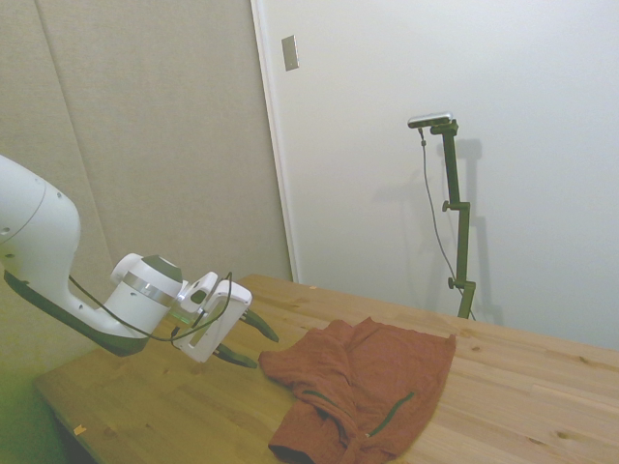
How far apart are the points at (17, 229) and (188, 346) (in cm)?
44.0
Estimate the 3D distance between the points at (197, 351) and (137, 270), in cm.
25.0
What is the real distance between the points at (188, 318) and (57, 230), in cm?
32.3
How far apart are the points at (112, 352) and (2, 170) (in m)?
0.33
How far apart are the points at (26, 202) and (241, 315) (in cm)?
43.5
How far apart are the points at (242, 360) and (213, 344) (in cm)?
7.3
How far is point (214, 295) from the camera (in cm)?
74.6
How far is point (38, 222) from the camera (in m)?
0.47
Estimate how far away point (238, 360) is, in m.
0.82
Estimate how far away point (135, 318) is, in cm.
63.5
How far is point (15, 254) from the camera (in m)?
0.47
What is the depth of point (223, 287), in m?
0.75
